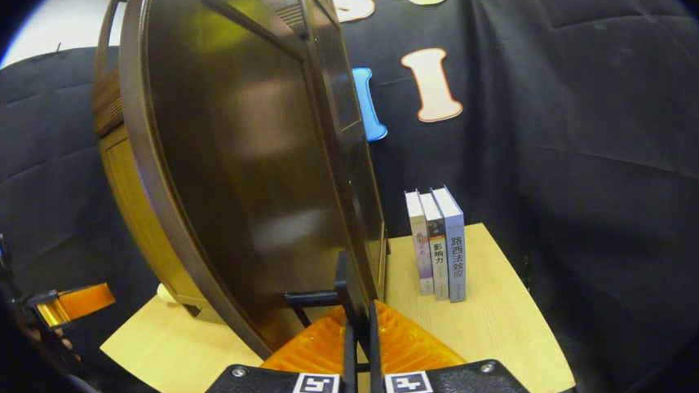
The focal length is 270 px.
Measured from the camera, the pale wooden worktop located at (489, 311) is 40.8 cm away.
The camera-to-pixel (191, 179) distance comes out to 7.8 cm.
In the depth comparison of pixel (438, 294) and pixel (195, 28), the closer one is pixel (195, 28).
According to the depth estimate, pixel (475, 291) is 48.1 cm from the camera.
